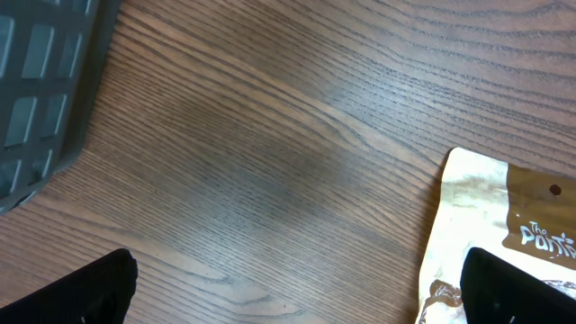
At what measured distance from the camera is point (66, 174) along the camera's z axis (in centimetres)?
23.0

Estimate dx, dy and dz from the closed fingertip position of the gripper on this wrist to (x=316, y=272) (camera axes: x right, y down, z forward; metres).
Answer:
(0.023, 0.056, 0.145)

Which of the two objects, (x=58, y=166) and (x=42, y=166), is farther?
(x=58, y=166)

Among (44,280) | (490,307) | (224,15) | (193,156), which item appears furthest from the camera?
(44,280)

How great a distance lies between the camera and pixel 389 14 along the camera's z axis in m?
0.195

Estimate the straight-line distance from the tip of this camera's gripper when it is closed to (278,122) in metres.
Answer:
0.134

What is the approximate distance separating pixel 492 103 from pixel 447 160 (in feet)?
0.162

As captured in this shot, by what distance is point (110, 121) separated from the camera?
0.717ft

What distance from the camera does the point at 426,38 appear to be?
19.7cm

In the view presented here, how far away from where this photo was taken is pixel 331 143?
0.216 meters

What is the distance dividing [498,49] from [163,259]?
298 millimetres

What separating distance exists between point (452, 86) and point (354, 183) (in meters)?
0.097

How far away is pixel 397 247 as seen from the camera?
0.232 metres

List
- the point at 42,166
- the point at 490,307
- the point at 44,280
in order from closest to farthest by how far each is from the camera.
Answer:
the point at 490,307 → the point at 42,166 → the point at 44,280

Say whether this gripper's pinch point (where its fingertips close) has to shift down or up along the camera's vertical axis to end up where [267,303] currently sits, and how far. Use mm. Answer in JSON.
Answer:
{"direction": "down", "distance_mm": 87}

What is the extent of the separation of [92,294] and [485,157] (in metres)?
0.243

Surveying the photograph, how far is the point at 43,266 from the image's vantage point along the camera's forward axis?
251 mm

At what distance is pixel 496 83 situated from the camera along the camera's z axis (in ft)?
0.663

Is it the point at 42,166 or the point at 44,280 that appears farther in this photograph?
the point at 44,280

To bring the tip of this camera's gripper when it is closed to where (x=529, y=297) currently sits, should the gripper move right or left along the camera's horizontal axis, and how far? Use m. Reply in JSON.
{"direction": "right", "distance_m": 0.050}

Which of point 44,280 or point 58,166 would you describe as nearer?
point 58,166

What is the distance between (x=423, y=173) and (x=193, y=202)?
0.178 m

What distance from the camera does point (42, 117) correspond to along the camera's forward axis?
15.7 cm

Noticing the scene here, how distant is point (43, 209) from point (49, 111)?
0.406 ft

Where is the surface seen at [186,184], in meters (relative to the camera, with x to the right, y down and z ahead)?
(-0.080, 0.016, 0.227)

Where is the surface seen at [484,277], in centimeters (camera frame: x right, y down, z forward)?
(4.5, 2.7, 6.7)

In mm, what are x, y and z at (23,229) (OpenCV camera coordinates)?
(-223, 56, 243)
